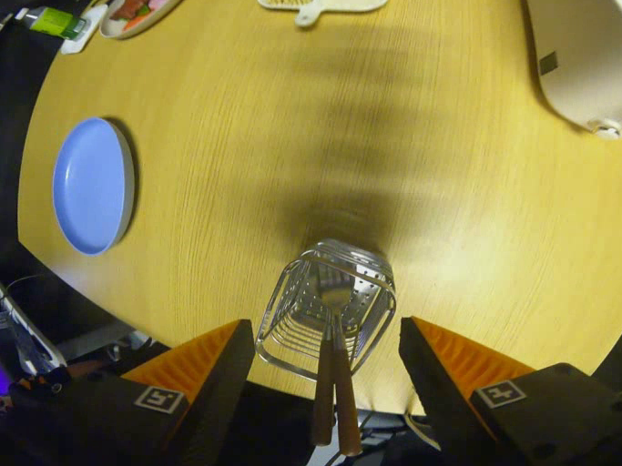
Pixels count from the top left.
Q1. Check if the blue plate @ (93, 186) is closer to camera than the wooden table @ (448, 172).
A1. no

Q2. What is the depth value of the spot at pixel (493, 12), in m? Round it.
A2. 0.19 m from the camera.

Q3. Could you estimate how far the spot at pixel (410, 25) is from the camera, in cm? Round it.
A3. It's 23 cm away.

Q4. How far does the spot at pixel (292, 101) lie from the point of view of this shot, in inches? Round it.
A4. It's about 11 in away.

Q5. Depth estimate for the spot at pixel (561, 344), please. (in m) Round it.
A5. That's 0.22 m.

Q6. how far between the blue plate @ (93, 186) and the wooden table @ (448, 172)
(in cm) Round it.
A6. Close to 46 cm.

